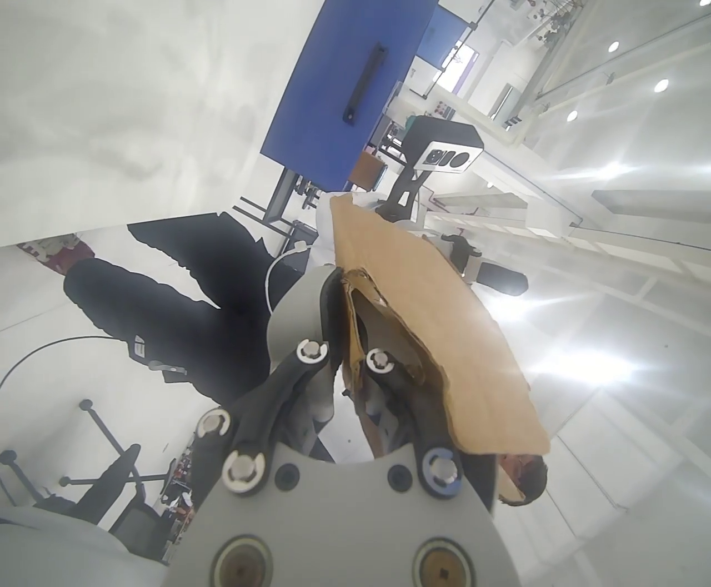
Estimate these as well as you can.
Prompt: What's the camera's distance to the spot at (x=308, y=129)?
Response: About 20.5 inches.

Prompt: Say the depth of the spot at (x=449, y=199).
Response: About 271.4 inches.

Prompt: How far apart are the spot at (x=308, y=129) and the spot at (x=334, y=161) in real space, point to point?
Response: About 3.0 inches.

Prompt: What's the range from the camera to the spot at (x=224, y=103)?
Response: About 11.6 inches.

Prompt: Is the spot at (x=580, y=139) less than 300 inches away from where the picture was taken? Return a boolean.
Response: True

